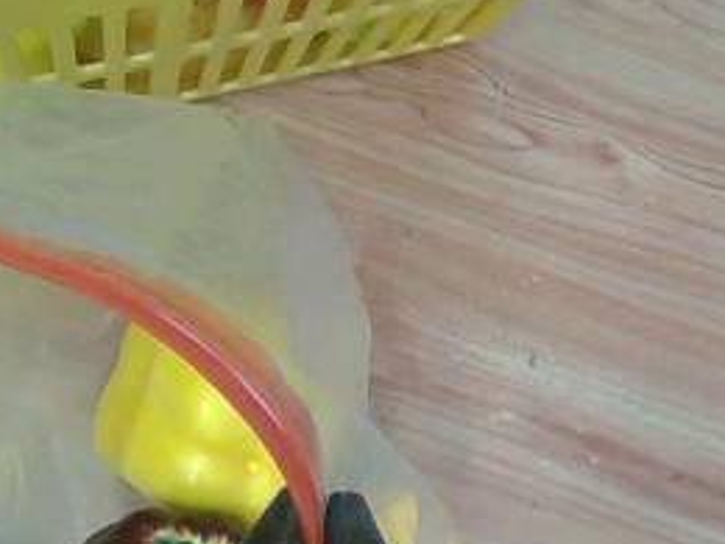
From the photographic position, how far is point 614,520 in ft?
1.307

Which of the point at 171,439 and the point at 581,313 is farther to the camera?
the point at 581,313

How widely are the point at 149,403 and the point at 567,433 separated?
172mm

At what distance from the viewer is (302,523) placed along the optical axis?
0.420 ft

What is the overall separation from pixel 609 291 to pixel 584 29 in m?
0.107

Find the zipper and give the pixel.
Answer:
[43,263]

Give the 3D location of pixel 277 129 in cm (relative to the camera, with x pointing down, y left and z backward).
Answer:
(-5.2, 3.1, -41.0)

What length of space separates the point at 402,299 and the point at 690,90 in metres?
0.149

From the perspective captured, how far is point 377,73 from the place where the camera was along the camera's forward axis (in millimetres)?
423

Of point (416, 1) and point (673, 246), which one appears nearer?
point (416, 1)

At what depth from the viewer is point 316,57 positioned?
391 millimetres

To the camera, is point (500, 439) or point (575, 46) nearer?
point (500, 439)

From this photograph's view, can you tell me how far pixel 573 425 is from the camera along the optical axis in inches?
15.91

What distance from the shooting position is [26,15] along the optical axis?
277 millimetres

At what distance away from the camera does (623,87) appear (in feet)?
1.445

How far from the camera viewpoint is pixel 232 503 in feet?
0.939

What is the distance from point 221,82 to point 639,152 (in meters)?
0.167

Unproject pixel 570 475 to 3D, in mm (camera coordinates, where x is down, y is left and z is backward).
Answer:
(76, -78, -400)
